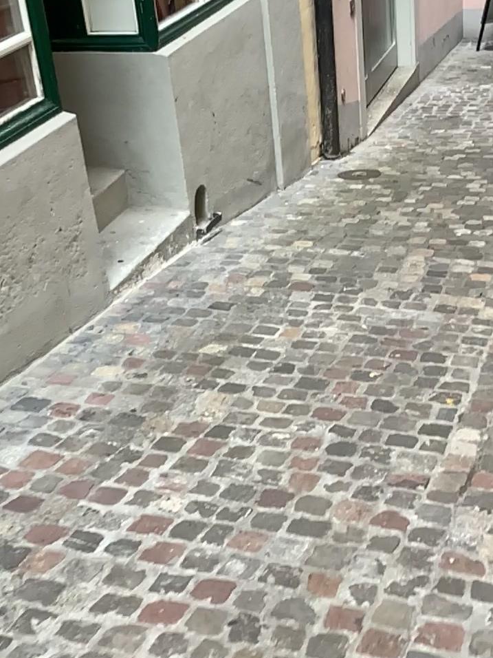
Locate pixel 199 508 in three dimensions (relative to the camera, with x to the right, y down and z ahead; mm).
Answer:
(-122, 469, 2855)

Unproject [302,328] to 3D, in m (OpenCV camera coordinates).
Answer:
(0.20, 0.00, 3.99)

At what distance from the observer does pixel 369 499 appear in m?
2.87

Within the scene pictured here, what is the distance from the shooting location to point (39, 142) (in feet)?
12.5

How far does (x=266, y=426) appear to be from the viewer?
3.28m

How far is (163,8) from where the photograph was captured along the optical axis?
4952mm

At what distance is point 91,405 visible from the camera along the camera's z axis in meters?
3.46

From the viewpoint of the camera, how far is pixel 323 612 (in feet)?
7.96

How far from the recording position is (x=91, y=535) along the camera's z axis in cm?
276

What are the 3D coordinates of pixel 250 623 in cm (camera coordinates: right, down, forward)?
(1, 65, 240)

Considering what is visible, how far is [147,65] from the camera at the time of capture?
4826 millimetres

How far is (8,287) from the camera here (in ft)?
11.9
